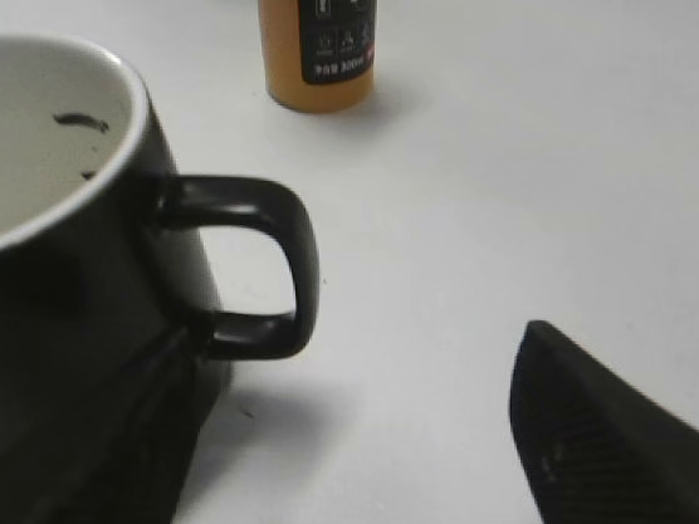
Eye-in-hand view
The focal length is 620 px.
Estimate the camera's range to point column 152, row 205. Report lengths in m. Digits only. 0.125
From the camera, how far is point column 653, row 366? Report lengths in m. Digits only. 0.186
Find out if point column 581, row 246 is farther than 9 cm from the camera yes
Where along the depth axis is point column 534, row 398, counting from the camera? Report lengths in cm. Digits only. 10.9
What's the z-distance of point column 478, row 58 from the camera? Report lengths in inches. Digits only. 12.0
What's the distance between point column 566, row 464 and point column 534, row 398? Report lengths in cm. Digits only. 1.4
